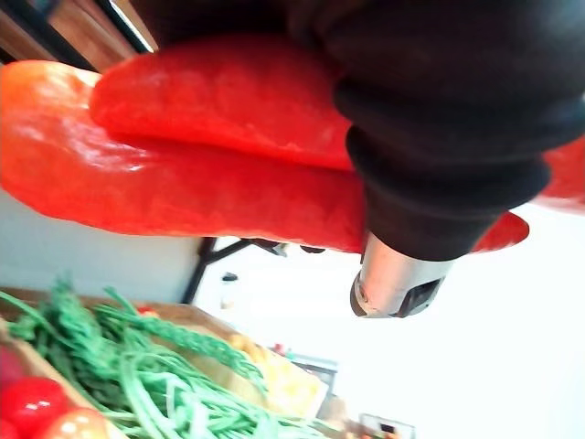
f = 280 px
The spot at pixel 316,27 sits 5.2cm from the camera.
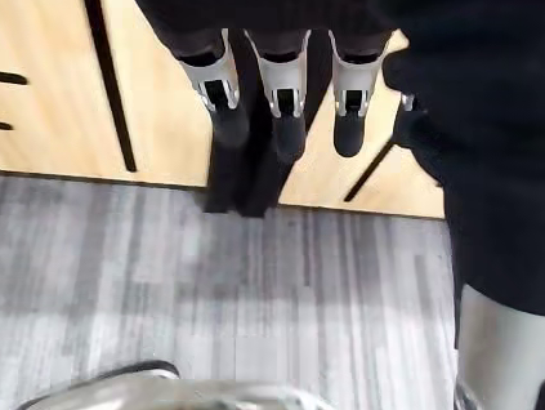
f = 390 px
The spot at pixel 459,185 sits 6.7cm from the camera.
